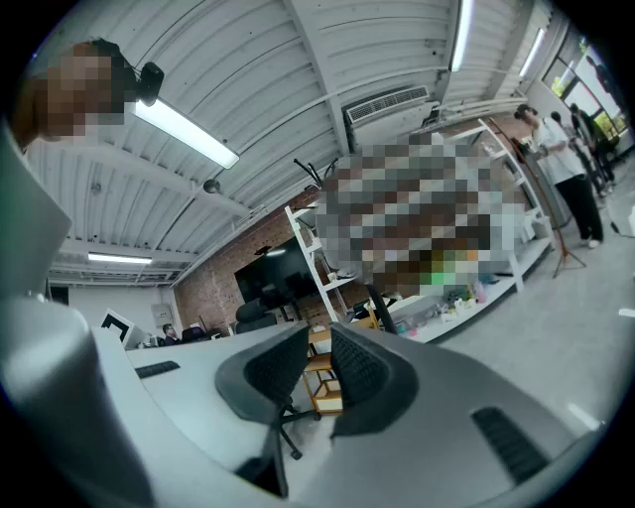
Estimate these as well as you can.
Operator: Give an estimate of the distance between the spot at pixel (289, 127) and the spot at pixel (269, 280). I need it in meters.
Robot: Approx. 2.012 m
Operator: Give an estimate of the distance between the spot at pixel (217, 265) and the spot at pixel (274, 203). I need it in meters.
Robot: Approx. 1.879 m
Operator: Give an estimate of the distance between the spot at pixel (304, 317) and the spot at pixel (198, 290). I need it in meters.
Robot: Approx. 2.872 m
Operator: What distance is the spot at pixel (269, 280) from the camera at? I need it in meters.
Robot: Approx. 1.911 m
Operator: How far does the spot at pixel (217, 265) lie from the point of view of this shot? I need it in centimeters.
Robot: Approx. 288.0 cm
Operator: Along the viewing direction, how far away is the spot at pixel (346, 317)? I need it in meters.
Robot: Approx. 1.435 m
